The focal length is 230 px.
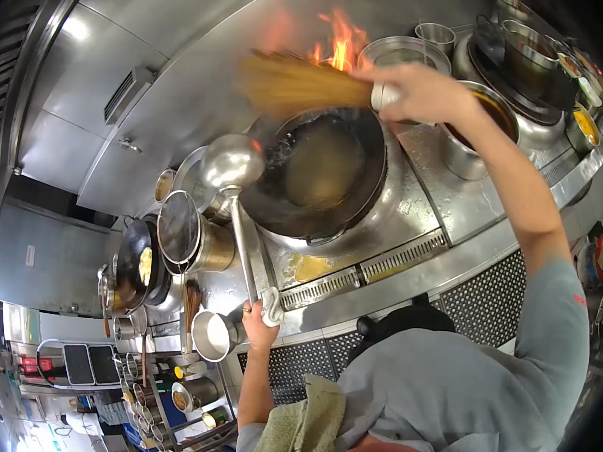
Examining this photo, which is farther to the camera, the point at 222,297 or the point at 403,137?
the point at 222,297

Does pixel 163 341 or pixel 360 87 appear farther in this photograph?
pixel 163 341

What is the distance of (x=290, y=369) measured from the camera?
4.368ft

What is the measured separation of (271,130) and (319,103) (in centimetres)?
38.9

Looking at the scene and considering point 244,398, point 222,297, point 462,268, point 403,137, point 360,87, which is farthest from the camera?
point 222,297

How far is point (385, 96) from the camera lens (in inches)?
9.79

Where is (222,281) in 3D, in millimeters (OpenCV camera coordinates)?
(-299, 210, 824)

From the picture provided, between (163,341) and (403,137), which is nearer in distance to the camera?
(403,137)

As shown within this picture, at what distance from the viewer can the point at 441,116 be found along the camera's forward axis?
20.2 cm

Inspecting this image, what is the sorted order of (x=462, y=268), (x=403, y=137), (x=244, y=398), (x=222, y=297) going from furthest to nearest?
(x=222, y=297) → (x=403, y=137) → (x=462, y=268) → (x=244, y=398)

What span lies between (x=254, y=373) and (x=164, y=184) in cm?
99.4

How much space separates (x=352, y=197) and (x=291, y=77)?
35.0cm

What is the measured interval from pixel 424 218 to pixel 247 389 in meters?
0.638

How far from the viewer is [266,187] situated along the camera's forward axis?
695mm

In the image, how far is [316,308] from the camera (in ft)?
2.046

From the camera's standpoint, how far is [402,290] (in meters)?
0.555

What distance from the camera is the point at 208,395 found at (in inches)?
45.35

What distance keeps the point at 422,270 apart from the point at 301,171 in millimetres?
445

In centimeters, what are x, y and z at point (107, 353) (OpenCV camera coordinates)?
(-146.0, 99.4, 109.0)

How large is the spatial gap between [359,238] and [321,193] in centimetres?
16.8

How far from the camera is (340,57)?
1.592ft

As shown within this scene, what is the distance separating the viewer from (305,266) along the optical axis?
29.08 inches

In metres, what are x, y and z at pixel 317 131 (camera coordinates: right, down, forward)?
(0.054, -0.288, 0.669)
